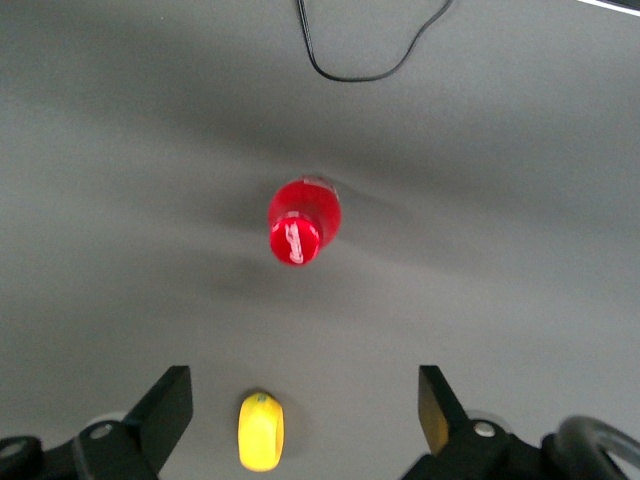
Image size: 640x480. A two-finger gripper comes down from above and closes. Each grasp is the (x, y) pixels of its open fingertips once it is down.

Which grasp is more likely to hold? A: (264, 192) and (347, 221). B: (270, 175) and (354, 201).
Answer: A

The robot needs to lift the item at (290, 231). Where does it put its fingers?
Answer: [[263, 200], [344, 229]]

